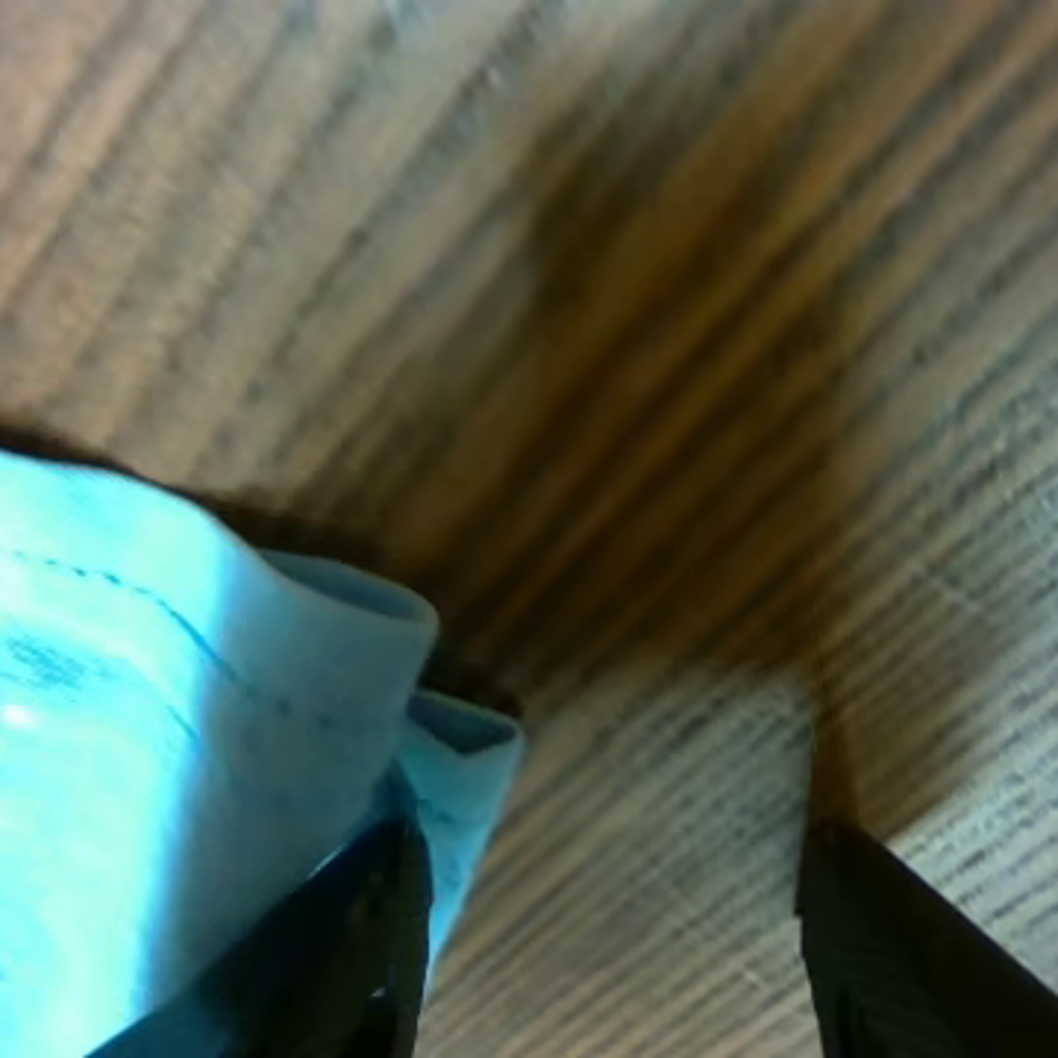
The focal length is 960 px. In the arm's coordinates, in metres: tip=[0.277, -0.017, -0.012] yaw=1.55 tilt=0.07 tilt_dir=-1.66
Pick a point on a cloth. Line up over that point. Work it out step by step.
Cloth: at (57, 715)
Spot straight below the gripper: (614, 854)
Gap right in the picture ≈ -0.056 m
Gap up in the picture ≈ 0.014 m
Picture right, in the arm's axes = (cos(yaw), sin(yaw)) = (cos(1.55), sin(1.55)) = (0.021, 1.000)
Picture up, in the arm's axes = (-sin(yaw), cos(yaw)) = (-1.000, 0.021)
Move = gap right × picture right + gap up × picture up = -0.056 × (0.021, 1.000) + 0.014 × (-1.000, 0.021) = (-0.015, -0.056) m
New position = tip + move = (0.277, -0.017) + (-0.015, -0.056) = (0.262, -0.073) m
Distance to move = √((-0.015)² + (-0.056)²) = 0.058 m
Lined up to begin with (within 0.02 m)? 0.058 ≥ 0.02, so no
